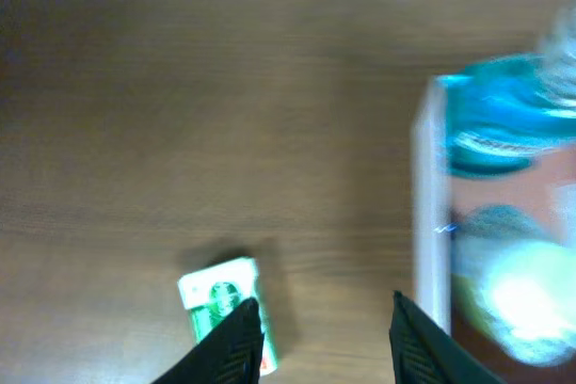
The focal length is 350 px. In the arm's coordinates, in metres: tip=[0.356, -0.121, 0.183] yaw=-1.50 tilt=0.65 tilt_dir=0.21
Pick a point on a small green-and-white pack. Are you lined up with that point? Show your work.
Small green-and-white pack: pixel (218, 293)
Spot straight below the gripper: (352, 277)
Offset right in the image ≈ -0.102 m
Offset up in the image ≈ -0.013 m
Image right, in the arm's axes = (cos(yaw), sin(yaw)) = (cos(-1.50), sin(-1.50)) = (0.071, -0.997)
Image up, in the arm's axes = (-sin(yaw), cos(yaw)) = (0.997, 0.071)
Move = offset right · image right + offset up · image up = -0.102 · (0.071, -0.997) + (-0.013) · (0.997, 0.071) = (-0.020, 0.101) m
Target = tip + move = (0.356, -0.121) + (-0.020, 0.101) = (0.336, -0.020) m
Length of the move = √((-0.020)² + 0.101²) = 0.103 m
Lined up (within 0.02 m)? 0.103 ≥ 0.02, so no
